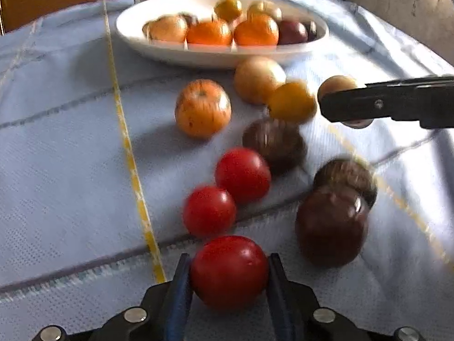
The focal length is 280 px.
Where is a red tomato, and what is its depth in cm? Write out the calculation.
Pixel: (229, 270)
Edges: (190, 272), (267, 272)
Size in the image = 267 - 190 = 77 px
True size ~ 3.0 cm
Depth = focal length * true size / size in the image = 280 * 3.0 / 77 = 10.9 cm
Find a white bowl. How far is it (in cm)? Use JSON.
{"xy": [224, 58], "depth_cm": 22.8}
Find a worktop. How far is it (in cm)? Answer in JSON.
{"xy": [26, 166], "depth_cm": 17.6}
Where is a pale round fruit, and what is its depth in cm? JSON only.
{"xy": [336, 86], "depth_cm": 16.2}
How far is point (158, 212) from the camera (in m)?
0.159
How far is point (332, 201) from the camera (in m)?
0.128
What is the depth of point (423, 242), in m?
0.148
